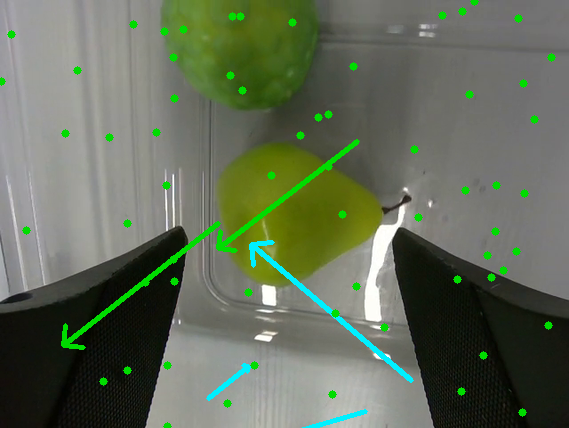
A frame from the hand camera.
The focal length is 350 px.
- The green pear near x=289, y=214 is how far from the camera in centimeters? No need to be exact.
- 17 centimetres
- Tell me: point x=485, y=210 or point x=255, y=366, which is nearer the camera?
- Point x=485, y=210
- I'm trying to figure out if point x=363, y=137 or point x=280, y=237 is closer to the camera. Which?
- Point x=280, y=237
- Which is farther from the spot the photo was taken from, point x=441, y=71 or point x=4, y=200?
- Point x=4, y=200
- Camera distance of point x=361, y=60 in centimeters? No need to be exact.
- 21 centimetres
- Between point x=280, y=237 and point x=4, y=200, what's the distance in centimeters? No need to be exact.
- 25 centimetres
